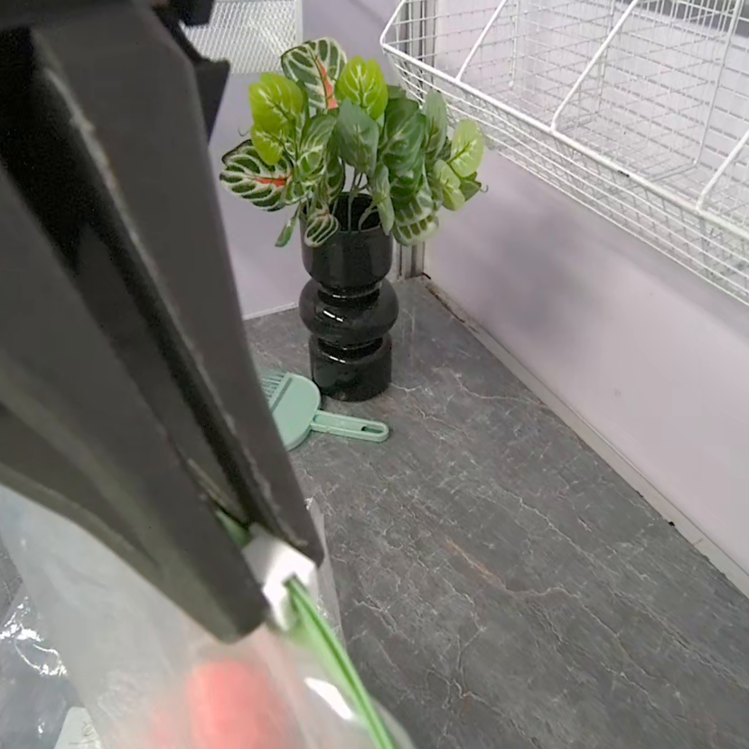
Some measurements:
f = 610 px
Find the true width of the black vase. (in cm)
roughly 9.8 centimetres
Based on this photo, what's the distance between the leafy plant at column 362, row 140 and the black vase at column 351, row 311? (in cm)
About 16.2 centimetres, straight-line.
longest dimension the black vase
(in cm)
Probably 20.1 centimetres.
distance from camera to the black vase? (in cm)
It's about 60.0 centimetres away.
